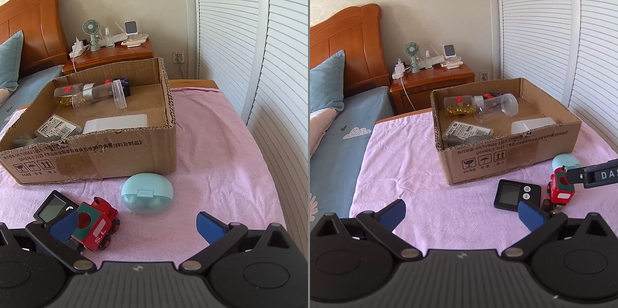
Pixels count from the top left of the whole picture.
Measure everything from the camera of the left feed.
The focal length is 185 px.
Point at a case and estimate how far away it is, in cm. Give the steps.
Location: (147, 196)
Endpoints: (121, 193), (173, 193)
Size in pixels = 173 - 121 = 52 px
Physical size ~ 5.9 cm
Distance from the camera = focal length * physical size / size in pixels = 185 * 5.9 / 52 = 21.0 cm
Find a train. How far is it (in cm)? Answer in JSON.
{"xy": [97, 227], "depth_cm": 16.2}
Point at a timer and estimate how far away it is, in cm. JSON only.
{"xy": [53, 206], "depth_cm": 22.1}
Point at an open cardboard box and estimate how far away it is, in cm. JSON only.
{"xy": [107, 158], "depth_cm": 20.9}
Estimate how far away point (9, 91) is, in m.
0.75
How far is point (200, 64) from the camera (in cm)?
106.1
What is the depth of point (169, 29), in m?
0.95
